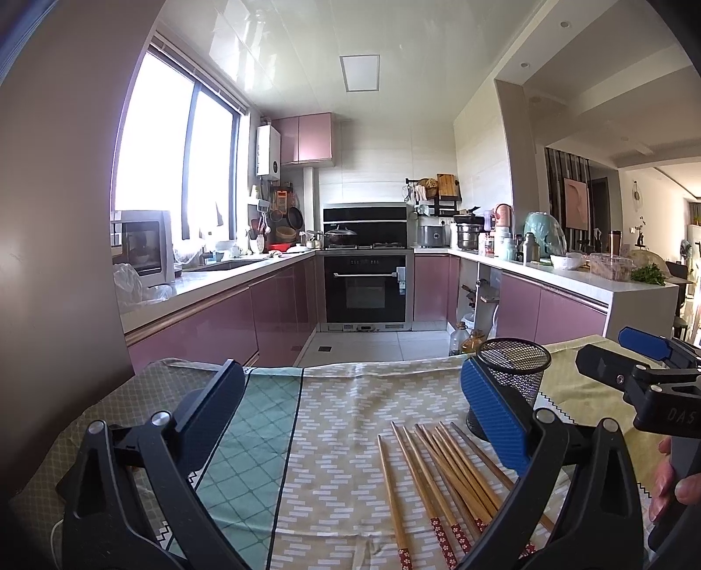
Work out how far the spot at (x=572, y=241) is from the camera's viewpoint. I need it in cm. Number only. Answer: 272.5
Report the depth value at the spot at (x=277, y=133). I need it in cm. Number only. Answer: 238.7
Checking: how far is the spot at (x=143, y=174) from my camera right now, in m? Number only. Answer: 1.051
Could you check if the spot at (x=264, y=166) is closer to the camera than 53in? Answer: Nope
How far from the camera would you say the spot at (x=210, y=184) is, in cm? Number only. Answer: 181.9
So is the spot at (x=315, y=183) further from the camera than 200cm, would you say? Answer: Yep
